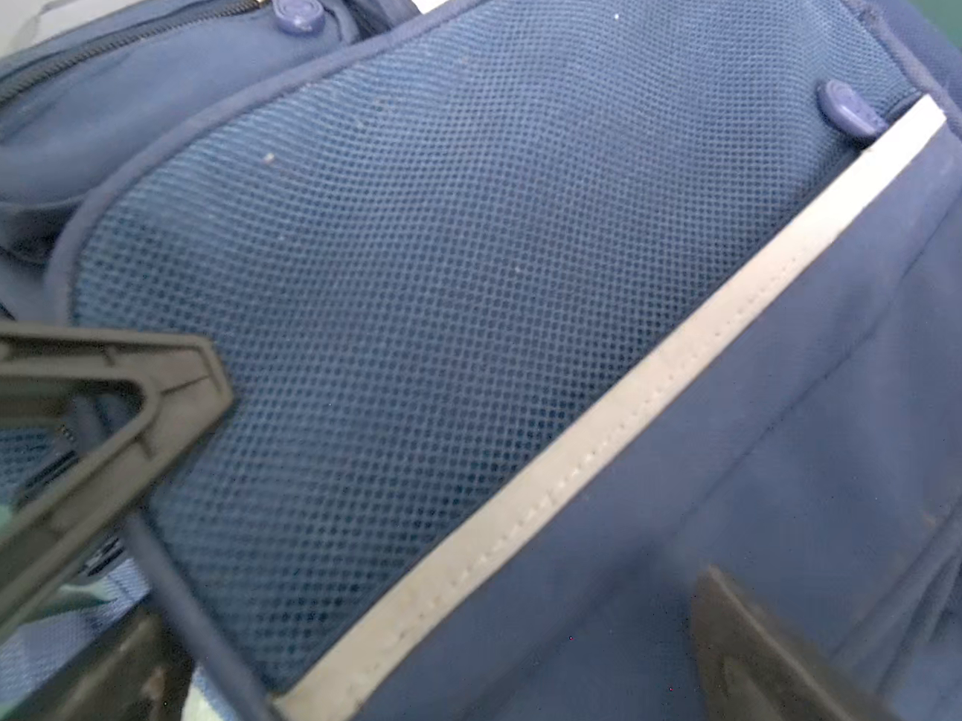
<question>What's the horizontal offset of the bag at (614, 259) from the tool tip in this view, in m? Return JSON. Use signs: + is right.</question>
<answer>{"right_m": 0.042}</answer>
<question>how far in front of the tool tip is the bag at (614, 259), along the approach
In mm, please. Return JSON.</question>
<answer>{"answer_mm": 44}</answer>
